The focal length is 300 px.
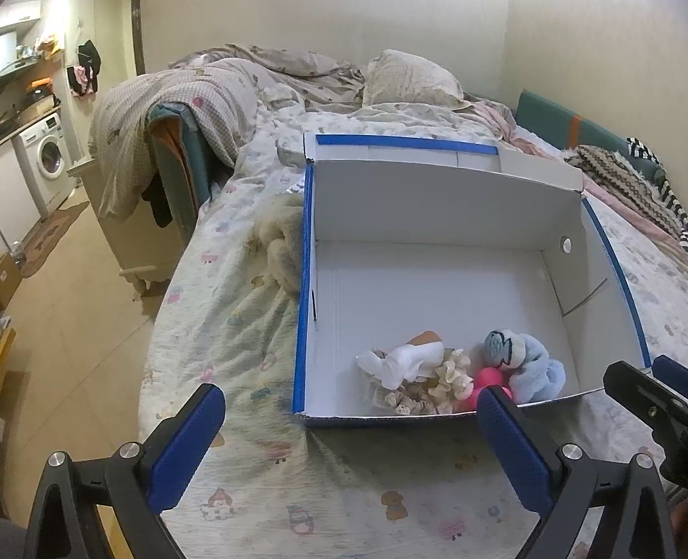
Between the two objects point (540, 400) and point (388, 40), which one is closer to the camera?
point (540, 400)

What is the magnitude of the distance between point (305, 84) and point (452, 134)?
79.7cm

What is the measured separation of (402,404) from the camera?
0.791ft

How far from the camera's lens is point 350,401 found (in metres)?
0.271

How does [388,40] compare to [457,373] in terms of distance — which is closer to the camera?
[457,373]

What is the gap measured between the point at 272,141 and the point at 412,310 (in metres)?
0.490

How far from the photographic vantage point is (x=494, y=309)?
329 mm

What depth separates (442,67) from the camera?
4.539 ft

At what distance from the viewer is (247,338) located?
318 mm

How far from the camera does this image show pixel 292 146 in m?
0.628

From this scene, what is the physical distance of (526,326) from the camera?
318 millimetres

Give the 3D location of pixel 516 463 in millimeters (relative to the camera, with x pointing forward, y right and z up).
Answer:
(66, 51, -53)

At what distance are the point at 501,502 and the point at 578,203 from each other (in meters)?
0.347

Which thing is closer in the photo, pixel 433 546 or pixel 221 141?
pixel 433 546

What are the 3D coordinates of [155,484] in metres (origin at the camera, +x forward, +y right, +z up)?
(0.054, -0.049, -0.052)

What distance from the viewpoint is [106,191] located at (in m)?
0.533

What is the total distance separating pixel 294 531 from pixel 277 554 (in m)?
0.027

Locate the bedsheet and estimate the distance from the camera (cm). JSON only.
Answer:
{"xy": [304, 504], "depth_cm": 19.7}
